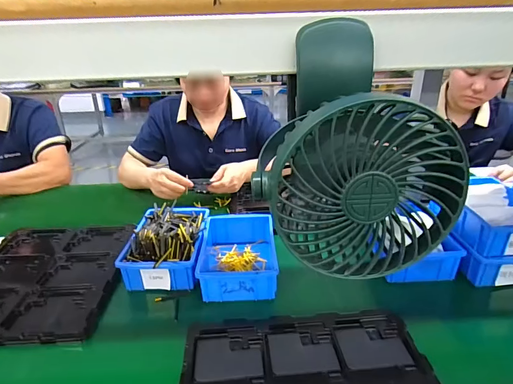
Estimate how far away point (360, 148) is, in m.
0.179
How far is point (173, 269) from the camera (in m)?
0.647
